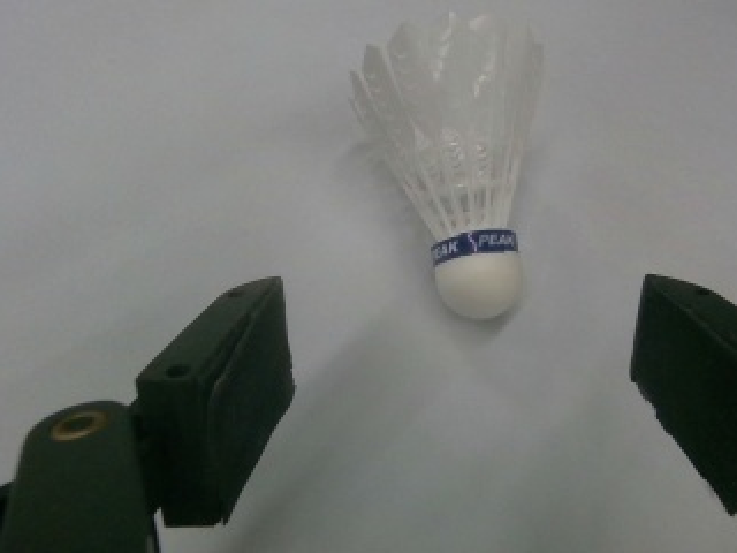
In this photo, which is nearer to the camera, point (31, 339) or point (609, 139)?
point (31, 339)

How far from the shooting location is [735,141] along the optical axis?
215 millimetres

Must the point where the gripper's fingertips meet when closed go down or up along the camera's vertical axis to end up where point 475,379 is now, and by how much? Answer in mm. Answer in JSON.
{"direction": "down", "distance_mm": 23}

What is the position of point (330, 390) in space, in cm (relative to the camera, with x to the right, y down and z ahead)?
(-1.0, 3.1, 13.8)

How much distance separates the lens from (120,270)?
147mm

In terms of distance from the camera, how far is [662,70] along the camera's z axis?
0.234 meters

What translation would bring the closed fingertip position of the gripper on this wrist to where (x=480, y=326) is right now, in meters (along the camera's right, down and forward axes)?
(0.015, 0.008, 0.041)

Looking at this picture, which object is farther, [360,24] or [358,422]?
[360,24]

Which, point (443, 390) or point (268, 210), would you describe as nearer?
point (443, 390)

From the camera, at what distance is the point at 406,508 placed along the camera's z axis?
12.6 centimetres

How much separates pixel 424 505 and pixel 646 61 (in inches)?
9.20

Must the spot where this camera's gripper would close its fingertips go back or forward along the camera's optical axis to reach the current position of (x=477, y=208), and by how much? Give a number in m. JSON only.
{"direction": "forward", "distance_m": 0.030}

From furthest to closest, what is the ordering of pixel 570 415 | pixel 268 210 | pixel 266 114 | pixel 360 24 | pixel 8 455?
pixel 360 24, pixel 266 114, pixel 268 210, pixel 570 415, pixel 8 455

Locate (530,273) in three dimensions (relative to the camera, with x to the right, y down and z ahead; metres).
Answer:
(0.055, -0.001, 0.165)

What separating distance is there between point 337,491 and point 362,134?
0.122 meters

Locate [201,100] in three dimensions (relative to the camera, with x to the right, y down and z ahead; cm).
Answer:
(-5.9, -6.3, 18.3)

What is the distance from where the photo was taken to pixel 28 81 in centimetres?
17.6

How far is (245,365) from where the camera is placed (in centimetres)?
7.8

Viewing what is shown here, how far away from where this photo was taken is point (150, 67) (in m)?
0.187

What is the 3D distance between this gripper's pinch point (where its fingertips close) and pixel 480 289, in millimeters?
29

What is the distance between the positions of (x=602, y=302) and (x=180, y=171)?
0.146 m

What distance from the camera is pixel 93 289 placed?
0.144 m

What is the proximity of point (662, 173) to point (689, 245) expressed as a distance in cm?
3.5

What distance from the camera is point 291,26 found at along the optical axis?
208 millimetres

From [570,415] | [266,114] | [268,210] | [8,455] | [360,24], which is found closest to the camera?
[8,455]

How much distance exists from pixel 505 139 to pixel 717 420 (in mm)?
98

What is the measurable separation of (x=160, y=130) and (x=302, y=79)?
56 mm
